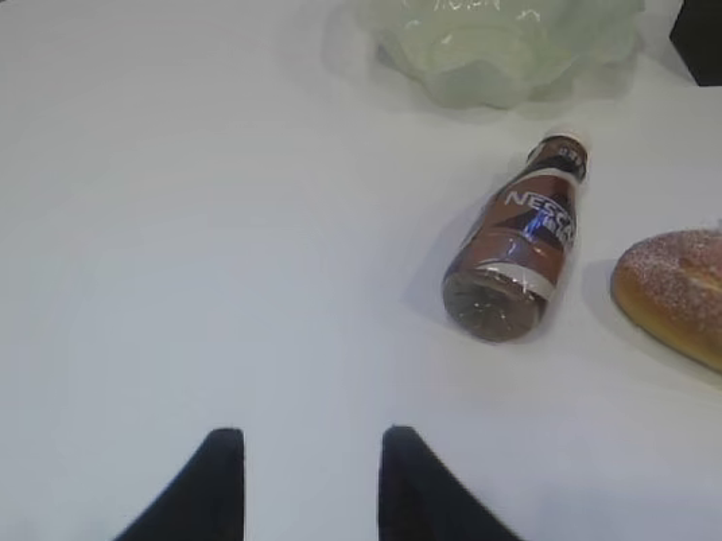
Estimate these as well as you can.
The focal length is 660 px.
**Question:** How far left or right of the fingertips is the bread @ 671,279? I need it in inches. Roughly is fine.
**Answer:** Relative to the jaws, the side-to-side position of the bread @ 671,279 is 8 in right.

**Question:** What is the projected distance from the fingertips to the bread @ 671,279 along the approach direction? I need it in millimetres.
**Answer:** Counting only the direction the gripper points, the bread @ 671,279 is ahead of the jaw tips by 238 mm.

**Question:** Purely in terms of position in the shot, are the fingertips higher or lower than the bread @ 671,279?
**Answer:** The fingertips are lower in the shot.

